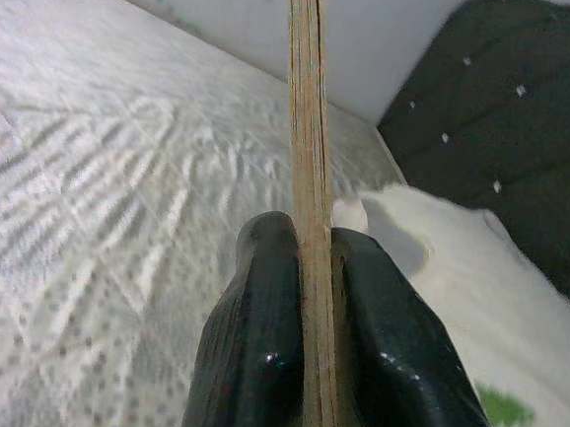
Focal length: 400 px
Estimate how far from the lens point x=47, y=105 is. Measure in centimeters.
62.4
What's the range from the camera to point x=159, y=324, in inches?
16.4
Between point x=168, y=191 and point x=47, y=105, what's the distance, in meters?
0.241
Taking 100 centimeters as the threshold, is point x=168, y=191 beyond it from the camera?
No
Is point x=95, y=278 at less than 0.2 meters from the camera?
No
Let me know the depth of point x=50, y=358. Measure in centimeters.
34.1
